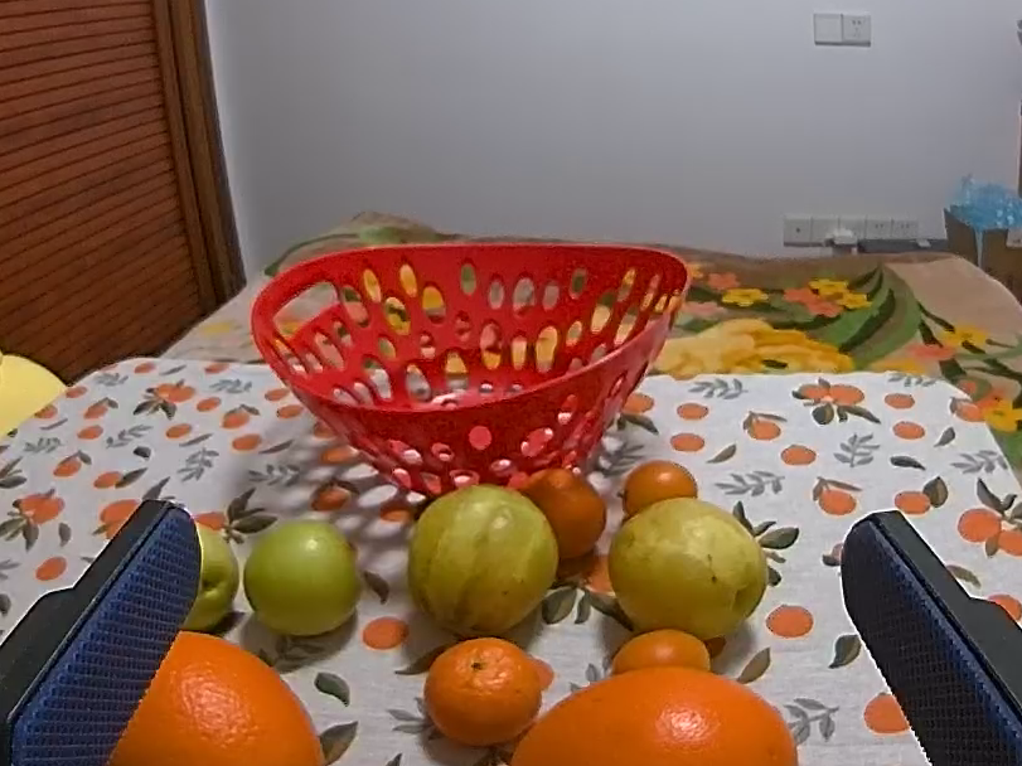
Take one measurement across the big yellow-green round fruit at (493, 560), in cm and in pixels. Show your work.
True size: about 5.9 cm
Endpoints: (410, 560), (556, 560)
Size in pixels = 556 - 410 = 146 px
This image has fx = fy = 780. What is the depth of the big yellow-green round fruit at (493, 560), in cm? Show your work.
Depth = focal length * true size / size in pixels = 780 * 5.9 / 146 = 31.5 cm
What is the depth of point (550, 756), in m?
0.186
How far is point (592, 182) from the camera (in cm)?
232.2
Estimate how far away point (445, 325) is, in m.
0.531
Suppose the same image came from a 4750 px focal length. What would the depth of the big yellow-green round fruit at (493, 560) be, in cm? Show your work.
Depth = focal length * true size / size in pixels = 4750 * 5.9 / 146 = 192.0 cm
